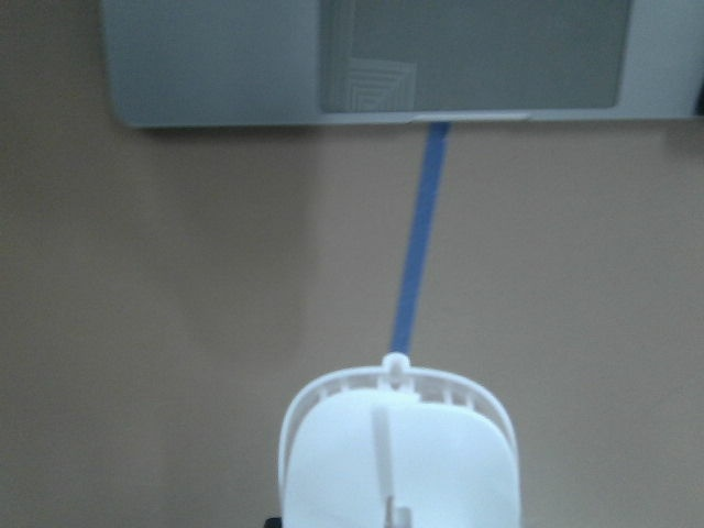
Could you work out the distance between point (404, 290) and point (317, 141), in centimeters? 8.2 cm
Is point (94, 252) more distant from the camera than 35 cm? nope
Quick one: depth of point (404, 290), in centimeters? 24.8 cm
What is the Euclidean distance between point (94, 252) and point (162, 285), in centimeters? 3.3 cm
Give the depth of point (286, 158) relative to the camera. I need it in centimeters. 22.6 cm
Any idea how far point (315, 226) is from point (286, 158), in centimeters? 3.3 cm
